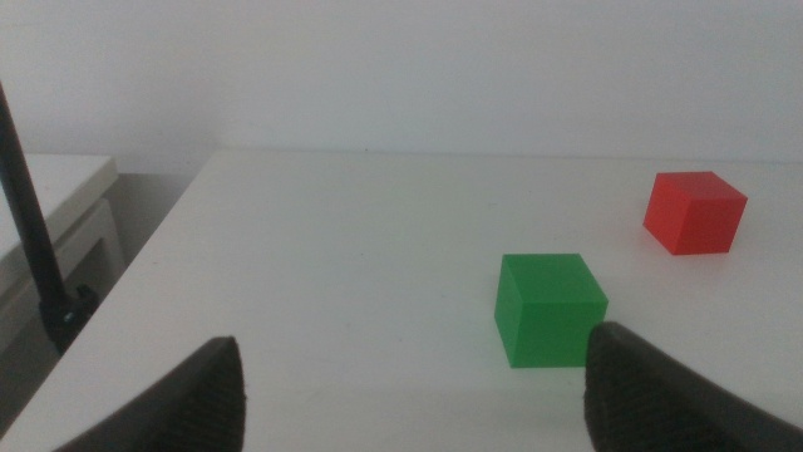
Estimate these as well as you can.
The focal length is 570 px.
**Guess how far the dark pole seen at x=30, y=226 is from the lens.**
Estimated at 41.7 cm.

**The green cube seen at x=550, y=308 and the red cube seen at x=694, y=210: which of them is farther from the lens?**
The red cube is further away.

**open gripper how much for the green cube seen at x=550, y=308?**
Just about 7.3 cm.

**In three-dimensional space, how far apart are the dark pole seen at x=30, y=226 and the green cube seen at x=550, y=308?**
They're about 37.2 cm apart.

